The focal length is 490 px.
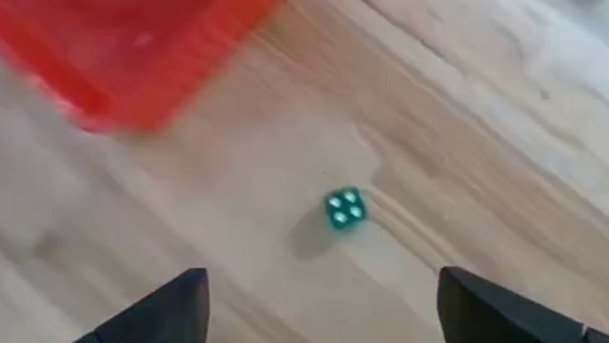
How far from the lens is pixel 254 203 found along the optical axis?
0.189 meters

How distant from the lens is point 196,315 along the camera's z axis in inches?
3.53

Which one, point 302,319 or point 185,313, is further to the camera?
point 302,319

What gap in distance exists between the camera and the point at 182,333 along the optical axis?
3.22 inches

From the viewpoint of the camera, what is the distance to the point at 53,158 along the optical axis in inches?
7.64

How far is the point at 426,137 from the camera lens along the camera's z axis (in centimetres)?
19.3

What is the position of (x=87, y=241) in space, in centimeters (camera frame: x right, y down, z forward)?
(-8.5, 2.8, 18.6)

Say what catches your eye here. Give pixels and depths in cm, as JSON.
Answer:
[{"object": "green die", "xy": [345, 209], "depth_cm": 17.8}, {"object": "basket", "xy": [110, 6], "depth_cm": 20.7}]

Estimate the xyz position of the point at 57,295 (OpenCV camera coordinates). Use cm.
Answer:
(-9.6, 4.8, 18.1)

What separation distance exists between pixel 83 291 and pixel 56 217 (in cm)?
3.2

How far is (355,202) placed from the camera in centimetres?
17.8

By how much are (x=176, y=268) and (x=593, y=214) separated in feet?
0.522

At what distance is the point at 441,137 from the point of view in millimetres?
193

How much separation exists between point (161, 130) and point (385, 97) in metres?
0.091

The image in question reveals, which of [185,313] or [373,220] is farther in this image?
[373,220]

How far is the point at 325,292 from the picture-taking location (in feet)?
0.593
